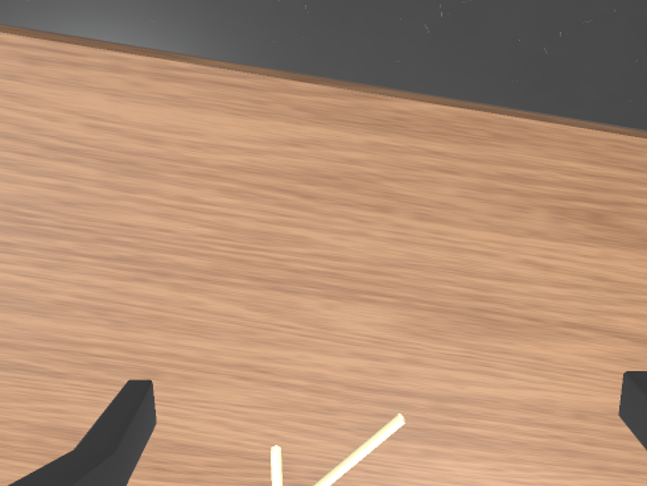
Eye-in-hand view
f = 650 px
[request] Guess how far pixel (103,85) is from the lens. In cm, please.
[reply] 20.1 cm
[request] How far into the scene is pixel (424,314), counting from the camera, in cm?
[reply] 22.0 cm
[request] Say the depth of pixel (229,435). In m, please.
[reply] 0.233 m
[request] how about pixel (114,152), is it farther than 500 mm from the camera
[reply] No
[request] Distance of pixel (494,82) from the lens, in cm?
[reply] 81.3 cm
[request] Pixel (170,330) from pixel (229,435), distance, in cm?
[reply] 4.4 cm
